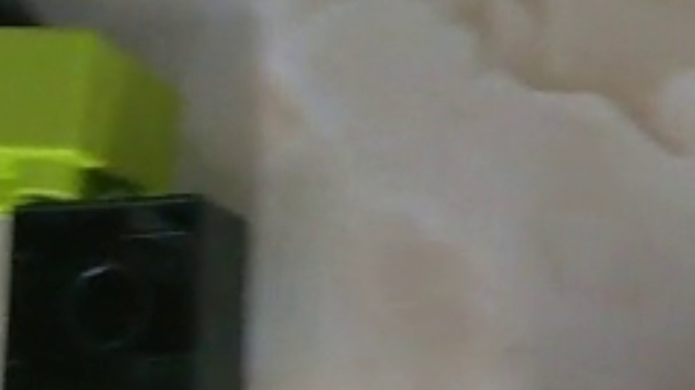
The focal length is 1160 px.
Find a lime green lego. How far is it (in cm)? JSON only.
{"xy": [13, 115], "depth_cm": 16.8}
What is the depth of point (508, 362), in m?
0.18
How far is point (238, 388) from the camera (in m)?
0.18
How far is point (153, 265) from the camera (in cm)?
17.1
